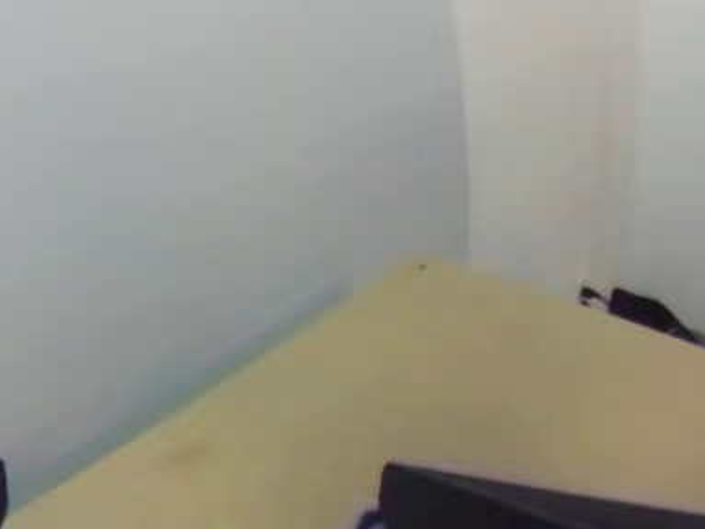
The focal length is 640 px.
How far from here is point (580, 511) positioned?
70mm

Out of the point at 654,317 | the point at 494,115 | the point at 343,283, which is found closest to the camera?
the point at 343,283

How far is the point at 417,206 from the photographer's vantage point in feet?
2.707

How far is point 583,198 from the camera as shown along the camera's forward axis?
4.392 feet

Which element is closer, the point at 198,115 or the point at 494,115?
the point at 198,115

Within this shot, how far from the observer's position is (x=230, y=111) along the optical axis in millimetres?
559

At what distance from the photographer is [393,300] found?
1.788 ft

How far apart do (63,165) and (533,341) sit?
0.381 metres

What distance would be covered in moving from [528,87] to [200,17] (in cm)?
66.8

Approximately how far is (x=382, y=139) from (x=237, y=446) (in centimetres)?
44.5

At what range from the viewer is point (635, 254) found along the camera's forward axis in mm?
1758

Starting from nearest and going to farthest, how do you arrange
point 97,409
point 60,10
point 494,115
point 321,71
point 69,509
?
point 69,509 < point 60,10 < point 97,409 < point 321,71 < point 494,115

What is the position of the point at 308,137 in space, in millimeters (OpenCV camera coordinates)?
(-42, -129, 644)

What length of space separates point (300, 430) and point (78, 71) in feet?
1.015

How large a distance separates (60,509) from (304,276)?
38.9 cm

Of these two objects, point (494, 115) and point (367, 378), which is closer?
point (367, 378)

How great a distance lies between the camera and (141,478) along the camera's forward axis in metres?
0.370

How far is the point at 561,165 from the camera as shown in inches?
47.02

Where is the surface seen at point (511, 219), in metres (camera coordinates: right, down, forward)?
(0.272, -0.078, 1.059)

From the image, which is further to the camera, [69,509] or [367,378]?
[367,378]

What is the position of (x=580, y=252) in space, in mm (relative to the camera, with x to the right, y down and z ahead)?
(525, -34, 1399)

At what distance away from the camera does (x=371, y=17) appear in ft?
2.233

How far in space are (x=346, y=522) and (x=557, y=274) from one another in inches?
42.55
